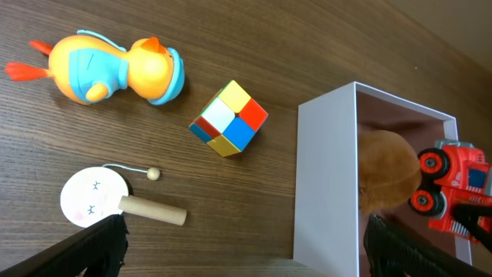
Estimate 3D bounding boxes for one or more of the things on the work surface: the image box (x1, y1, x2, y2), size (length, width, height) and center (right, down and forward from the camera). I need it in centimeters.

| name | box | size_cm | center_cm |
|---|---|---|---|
| yellow blue toy duck | [5, 30, 184, 105] | [12.0, 7.5, 5.3] | [-11.9, -5.7, 21.4] |
| colorful puzzle cube | [189, 80, 268, 157] | [5.3, 5.0, 5.2] | [-2.2, -1.6, 25.4] |

